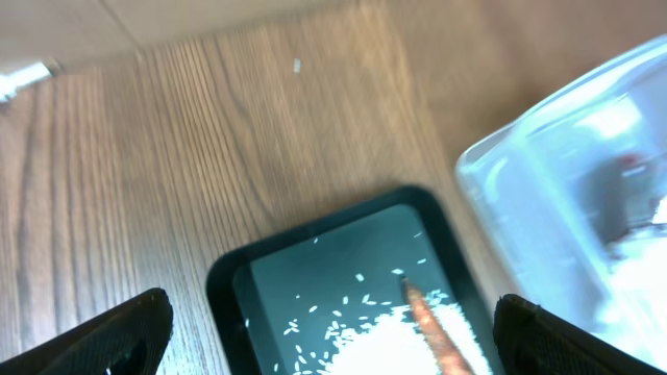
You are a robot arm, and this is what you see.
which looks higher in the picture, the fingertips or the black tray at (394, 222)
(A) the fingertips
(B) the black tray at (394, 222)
(B) the black tray at (394, 222)
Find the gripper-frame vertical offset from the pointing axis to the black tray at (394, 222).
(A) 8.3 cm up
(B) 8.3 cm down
(B) 8.3 cm down
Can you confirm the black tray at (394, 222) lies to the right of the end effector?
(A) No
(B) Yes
(B) Yes
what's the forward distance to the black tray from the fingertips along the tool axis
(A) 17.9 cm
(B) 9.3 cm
(A) 17.9 cm
